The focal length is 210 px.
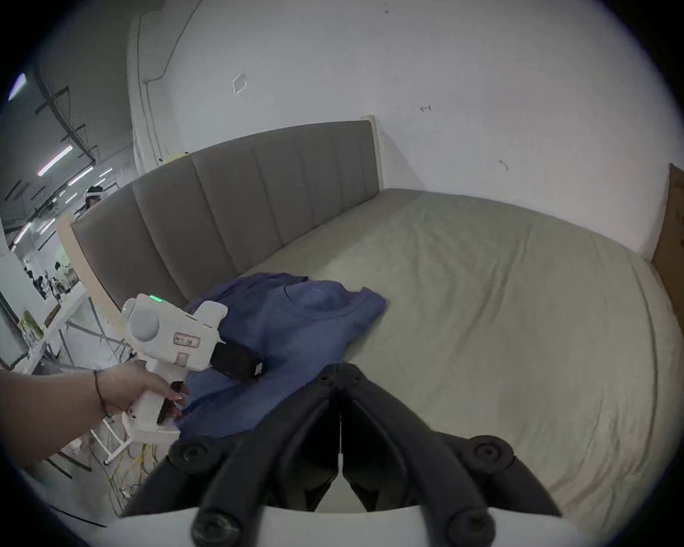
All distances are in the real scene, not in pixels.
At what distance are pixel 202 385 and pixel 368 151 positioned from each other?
3.304ft

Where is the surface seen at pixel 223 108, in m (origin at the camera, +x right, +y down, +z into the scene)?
(-1.138, -1.600, 1.430)

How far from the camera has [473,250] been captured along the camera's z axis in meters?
0.458

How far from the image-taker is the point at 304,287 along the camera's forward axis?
410 mm

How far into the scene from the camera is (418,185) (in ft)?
3.043

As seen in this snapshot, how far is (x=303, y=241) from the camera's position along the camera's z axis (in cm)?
65.7

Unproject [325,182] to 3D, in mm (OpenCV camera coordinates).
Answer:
(-57, -325, 711)

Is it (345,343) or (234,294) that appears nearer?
(345,343)

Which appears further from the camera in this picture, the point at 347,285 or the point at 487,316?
the point at 347,285

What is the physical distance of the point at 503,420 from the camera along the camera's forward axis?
166 mm

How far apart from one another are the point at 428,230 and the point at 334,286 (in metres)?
0.350

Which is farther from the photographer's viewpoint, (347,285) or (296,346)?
(347,285)

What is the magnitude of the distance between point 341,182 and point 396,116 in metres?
0.446

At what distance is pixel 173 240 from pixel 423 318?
555 millimetres

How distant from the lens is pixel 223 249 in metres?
0.504

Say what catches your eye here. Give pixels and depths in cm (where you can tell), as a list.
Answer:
- cardboard box [682, 240]
- shirt [291, 324]: 35.8 cm

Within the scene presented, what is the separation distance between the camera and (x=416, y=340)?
0.978 ft

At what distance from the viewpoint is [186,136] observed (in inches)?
88.28
